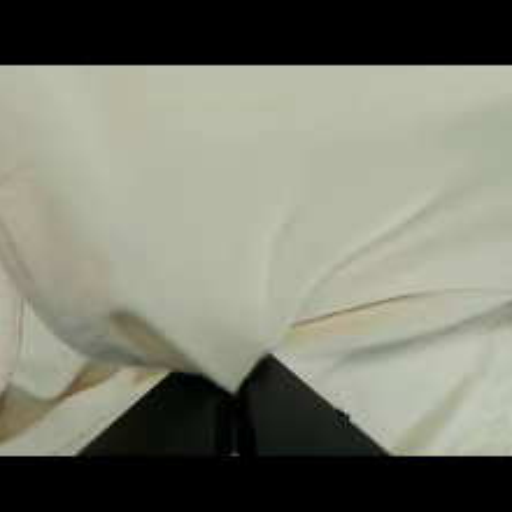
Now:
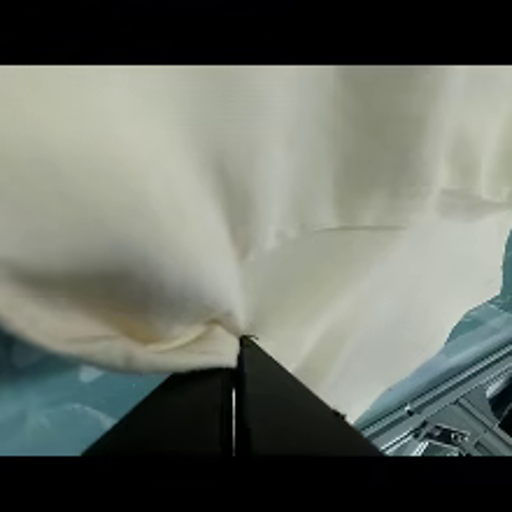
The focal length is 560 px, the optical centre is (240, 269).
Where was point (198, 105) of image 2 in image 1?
out of view
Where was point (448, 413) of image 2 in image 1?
out of view
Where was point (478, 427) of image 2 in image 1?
out of view
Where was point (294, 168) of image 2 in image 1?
out of view
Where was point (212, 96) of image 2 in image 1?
out of view
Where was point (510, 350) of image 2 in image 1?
out of view
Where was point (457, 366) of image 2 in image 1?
out of view
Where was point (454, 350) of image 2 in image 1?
out of view
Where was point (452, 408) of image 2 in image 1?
out of view
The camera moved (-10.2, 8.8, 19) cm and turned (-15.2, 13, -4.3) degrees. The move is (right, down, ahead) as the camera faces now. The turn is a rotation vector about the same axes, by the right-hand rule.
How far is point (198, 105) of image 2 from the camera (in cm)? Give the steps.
Match in image 1: out of view, so can't triangulate
Estimated depth ≈ 12.0 cm
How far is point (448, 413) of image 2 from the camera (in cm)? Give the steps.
Match in image 1: out of view, so can't triangulate
Estimated depth ≈ 39.6 cm
